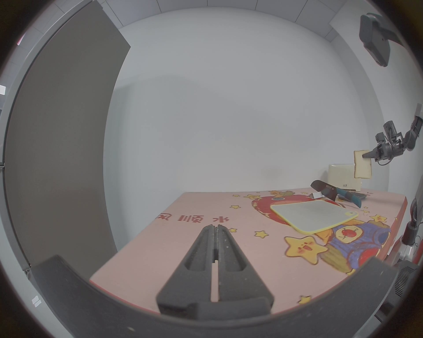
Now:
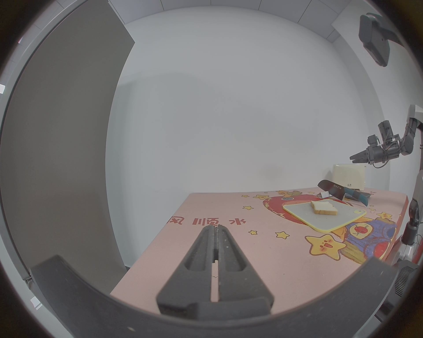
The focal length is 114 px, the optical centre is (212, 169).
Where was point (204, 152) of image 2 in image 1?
[197, 152]
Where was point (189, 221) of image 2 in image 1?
[176, 217]
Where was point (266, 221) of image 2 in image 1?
[249, 219]
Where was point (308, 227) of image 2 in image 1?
[291, 228]
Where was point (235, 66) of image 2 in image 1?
[228, 67]
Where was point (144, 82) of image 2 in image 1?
[140, 85]
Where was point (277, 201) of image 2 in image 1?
[266, 201]
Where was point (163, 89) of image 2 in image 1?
[159, 91]
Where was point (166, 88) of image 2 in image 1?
[161, 91]
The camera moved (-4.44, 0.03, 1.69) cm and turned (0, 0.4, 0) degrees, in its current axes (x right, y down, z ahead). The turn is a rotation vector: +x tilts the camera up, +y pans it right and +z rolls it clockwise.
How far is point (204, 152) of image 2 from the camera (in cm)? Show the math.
Same point in image 1: (197, 152)
Lens distortion: small
With the camera's turn undone = (197, 152) rotated by (0, -0.4, 0) degrees = (196, 152)
Shift in x = 196 - 204 = -8 px, too small to triangulate
Estimated depth ≈ 60.7 cm
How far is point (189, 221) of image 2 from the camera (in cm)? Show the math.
Same point in image 1: (176, 217)
Lens distortion: too large to triangulate
Estimated depth ≈ 28.4 cm
